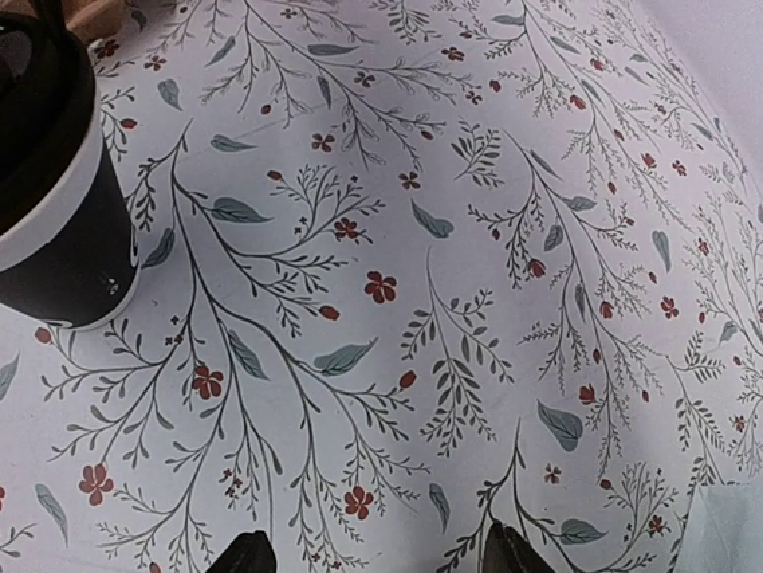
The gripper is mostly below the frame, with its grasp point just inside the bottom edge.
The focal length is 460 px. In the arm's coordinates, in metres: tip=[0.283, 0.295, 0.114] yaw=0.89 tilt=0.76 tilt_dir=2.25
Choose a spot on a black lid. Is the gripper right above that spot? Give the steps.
Black lid: pixel (16, 86)
Going straight down, the gripper lands at: (330, 506)
Offset right in the picture ~ -0.097 m
Offset up in the picture ~ 0.108 m
Picture right, in the arm's axes = (cos(yaw), sin(yaw)) = (cos(0.89), sin(0.89)) = (0.629, 0.777)
Picture up, in the arm's axes = (-sin(yaw), cos(yaw)) = (-0.777, 0.629)
Move = offset right * picture right + offset up * picture up = -0.097 * (0.629, 0.777) + 0.108 * (-0.777, 0.629) = (-0.145, -0.007) m
Goal = tip + move = (0.283, 0.295) + (-0.145, -0.007) = (0.138, 0.288) m
Length of the move = sqrt((-0.145)**2 + (-0.007)**2) = 0.145 m
Lined up (within 0.02 m)? 0.145 >= 0.02, so no
